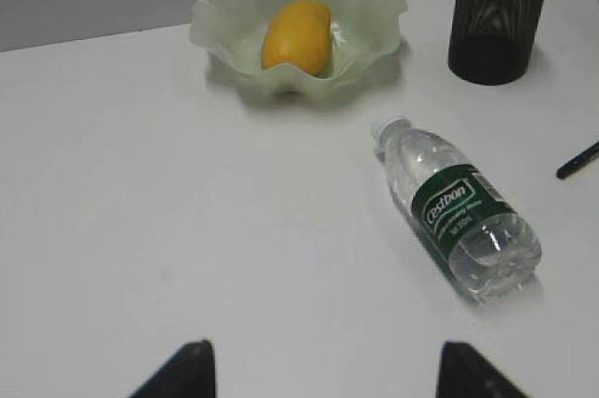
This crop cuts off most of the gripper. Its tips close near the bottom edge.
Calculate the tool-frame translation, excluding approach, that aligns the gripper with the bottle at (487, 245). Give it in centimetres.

11.2 centimetres right, 8.0 centimetres down

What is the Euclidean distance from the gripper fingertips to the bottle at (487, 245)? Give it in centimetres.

29.6 centimetres

